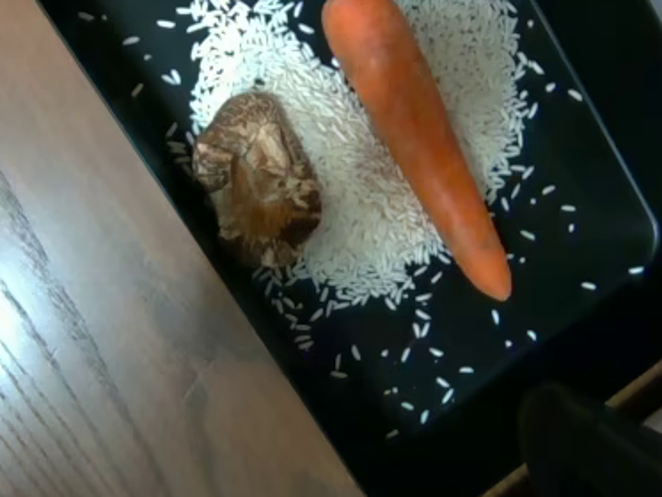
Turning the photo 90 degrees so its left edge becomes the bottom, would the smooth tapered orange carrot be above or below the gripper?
above

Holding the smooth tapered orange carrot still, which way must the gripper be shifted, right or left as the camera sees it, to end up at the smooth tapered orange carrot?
right

